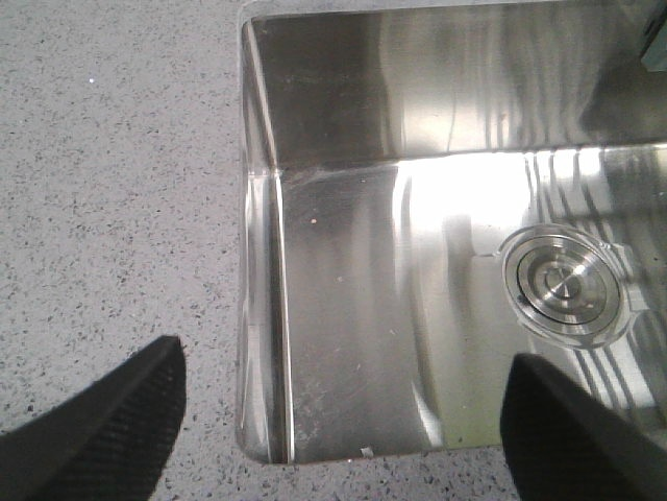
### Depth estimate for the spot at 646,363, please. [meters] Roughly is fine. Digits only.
0.47

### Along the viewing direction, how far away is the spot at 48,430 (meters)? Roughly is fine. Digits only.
0.08

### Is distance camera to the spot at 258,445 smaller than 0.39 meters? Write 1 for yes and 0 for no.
1

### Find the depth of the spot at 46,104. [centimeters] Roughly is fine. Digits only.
35

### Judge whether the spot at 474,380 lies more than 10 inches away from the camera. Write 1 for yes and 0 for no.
1

